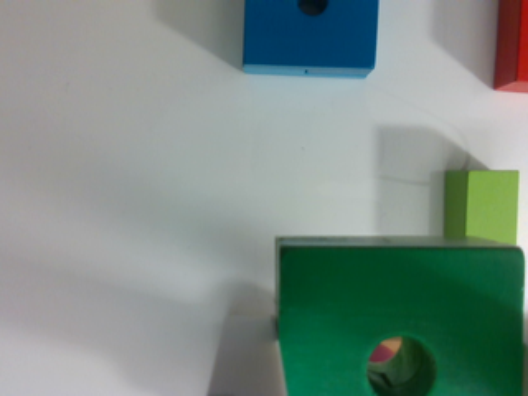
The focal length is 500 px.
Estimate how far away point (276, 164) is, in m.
0.301
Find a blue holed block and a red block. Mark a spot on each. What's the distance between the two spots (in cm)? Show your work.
Blue holed block: pixel (294, 37), depth ≈ 26.9 cm
Red block: pixel (512, 38), depth ≈ 27.8 cm
Difference in the image plane ≈ 11.9 cm
Depth difference = 27.8 − 26.9 = 0.9 cm
Total distance = √(difference in the image plane² + depth difference²) = √(11.9² + 0.9²) = 11.9 cm
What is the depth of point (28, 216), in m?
0.302
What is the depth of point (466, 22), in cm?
29.7
